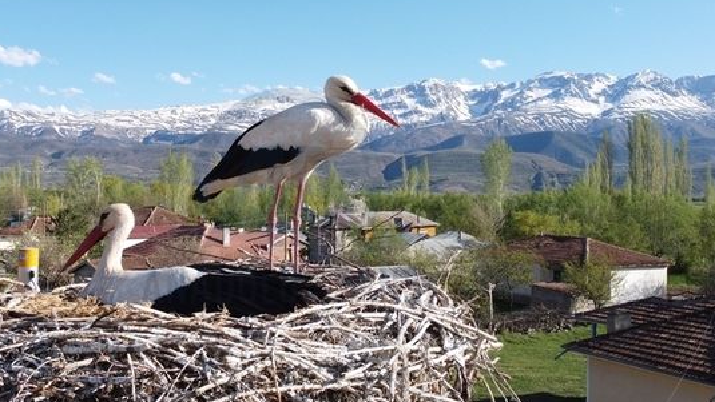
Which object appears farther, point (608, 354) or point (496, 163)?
point (496, 163)

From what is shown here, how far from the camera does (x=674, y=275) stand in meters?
52.3

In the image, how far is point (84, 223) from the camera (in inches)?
1626

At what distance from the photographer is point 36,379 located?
306 centimetres

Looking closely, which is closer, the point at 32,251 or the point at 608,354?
the point at 32,251

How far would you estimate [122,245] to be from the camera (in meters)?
5.60

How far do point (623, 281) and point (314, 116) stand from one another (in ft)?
121

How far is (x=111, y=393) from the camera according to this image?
3.19 meters

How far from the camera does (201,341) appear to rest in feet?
10.8

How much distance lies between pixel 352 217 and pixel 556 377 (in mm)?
14431

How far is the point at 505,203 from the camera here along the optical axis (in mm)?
64954

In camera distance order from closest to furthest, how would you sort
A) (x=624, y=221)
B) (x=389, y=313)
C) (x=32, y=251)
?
1. (x=389, y=313)
2. (x=32, y=251)
3. (x=624, y=221)

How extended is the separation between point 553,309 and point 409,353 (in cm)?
3591

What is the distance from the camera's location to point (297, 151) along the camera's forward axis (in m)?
5.56

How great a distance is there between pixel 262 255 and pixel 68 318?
4.47 metres

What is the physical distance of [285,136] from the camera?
5529 mm

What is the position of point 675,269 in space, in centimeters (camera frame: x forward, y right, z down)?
(5319, 2032, 437)

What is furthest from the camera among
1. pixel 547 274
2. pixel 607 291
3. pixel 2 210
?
pixel 2 210

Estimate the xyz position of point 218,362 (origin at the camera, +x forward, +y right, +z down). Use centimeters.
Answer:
(321, -57, 66)

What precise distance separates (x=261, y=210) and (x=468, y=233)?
19606 millimetres

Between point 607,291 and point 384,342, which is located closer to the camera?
point 384,342

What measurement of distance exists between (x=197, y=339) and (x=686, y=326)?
16603 mm

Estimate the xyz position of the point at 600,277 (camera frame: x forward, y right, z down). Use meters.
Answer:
(35.78, 10.53, 3.31)
